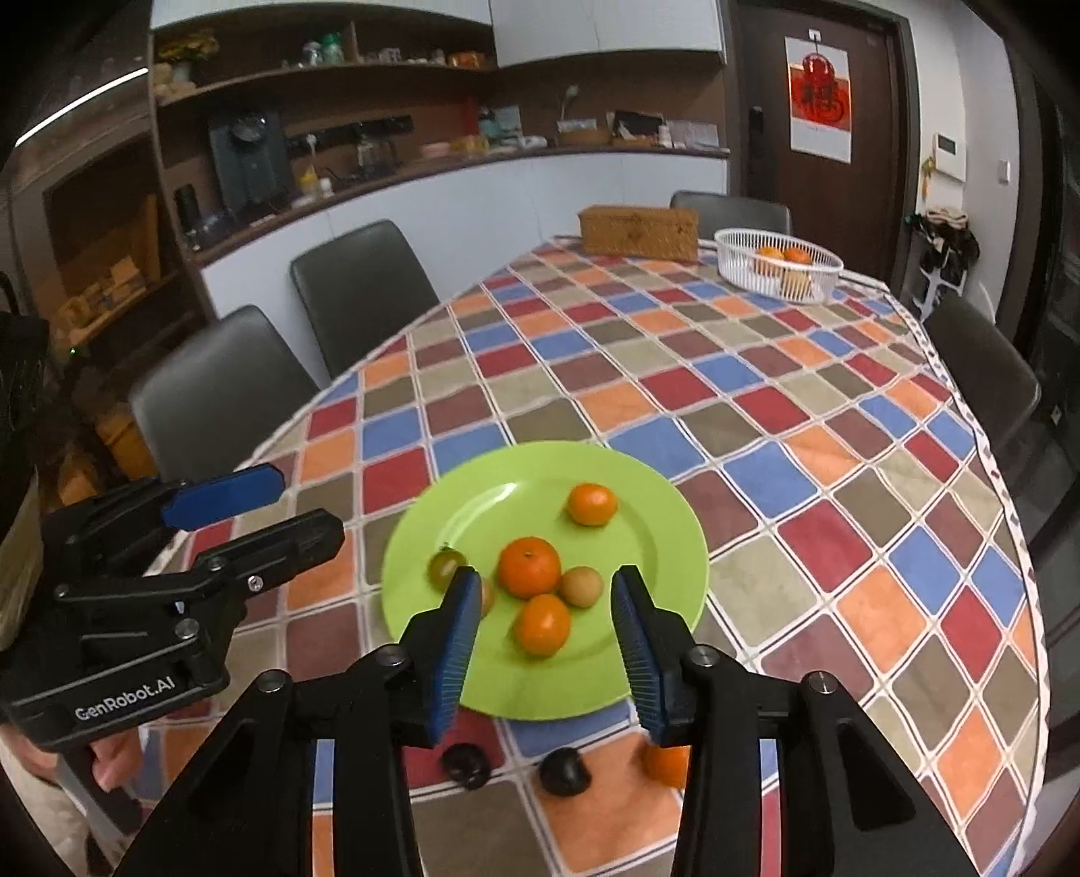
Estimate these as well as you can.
<question>For the small orange at pixel 590,504 and the dark fruit at pixel 564,774 to be equally far from the camera by moving only the small orange at pixel 590,504, should the small orange at pixel 590,504 go away from the camera or toward the camera?</question>
<answer>toward the camera</answer>
<question>The left gripper takes the dark fruit at pixel 564,774 and the right gripper takes the wicker box at pixel 654,233, both held across their width. Which gripper is opened further, right arm or left arm?</question>
<answer>right arm</answer>
<question>If the ratio of the length of the dark fruit at pixel 564,774 to the length of the wicker box at pixel 654,233 were reported as less than 1, would that be an error?</question>
<answer>no</answer>
